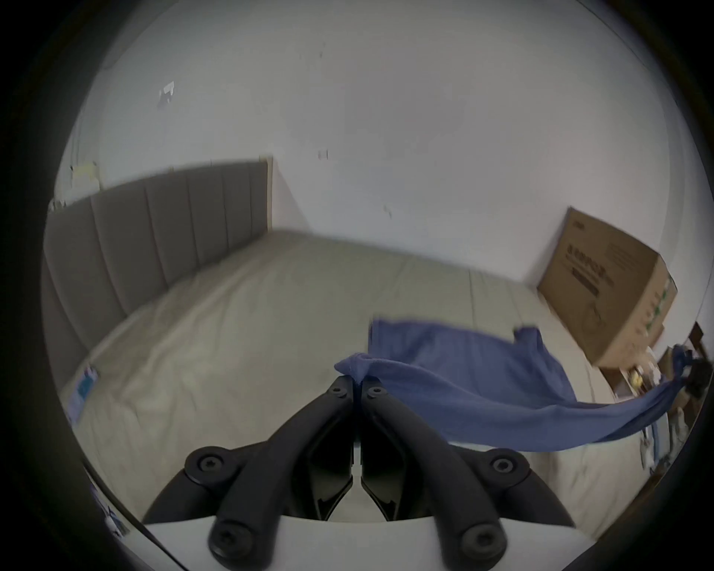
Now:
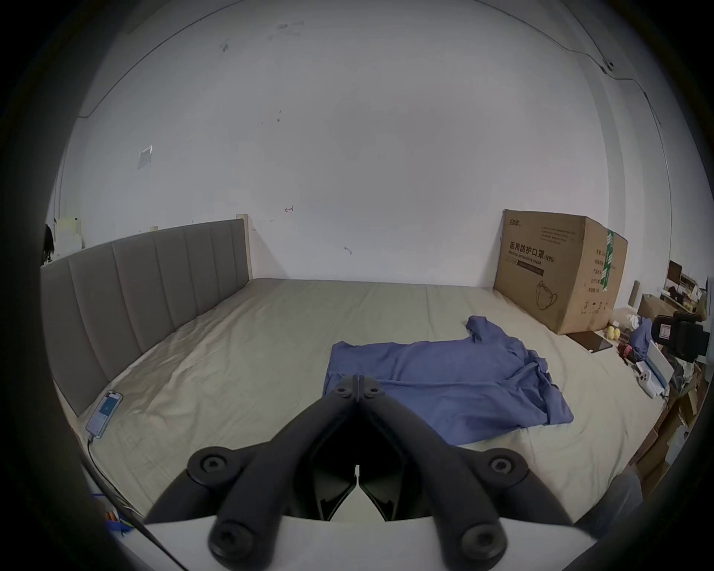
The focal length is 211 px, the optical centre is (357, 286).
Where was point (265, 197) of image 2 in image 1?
[296, 137]
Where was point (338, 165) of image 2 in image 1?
[390, 110]
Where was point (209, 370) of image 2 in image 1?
[193, 354]
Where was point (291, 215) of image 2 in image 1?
[325, 161]
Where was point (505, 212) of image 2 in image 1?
[570, 210]
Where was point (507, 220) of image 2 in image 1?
[571, 220]
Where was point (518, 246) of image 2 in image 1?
[577, 253]
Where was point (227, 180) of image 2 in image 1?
[253, 116]
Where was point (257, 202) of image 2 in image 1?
[286, 142]
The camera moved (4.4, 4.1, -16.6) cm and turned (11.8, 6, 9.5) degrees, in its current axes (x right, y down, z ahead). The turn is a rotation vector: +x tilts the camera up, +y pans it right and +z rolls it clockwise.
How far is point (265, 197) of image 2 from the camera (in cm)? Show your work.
Match in image 1: (296, 137)
Lens distortion: too large to triangulate
Estimated depth ≈ 104.3 cm
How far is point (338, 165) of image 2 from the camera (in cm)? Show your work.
Match in image 1: (390, 110)
Lens distortion: too large to triangulate
Estimated depth ≈ 98.3 cm
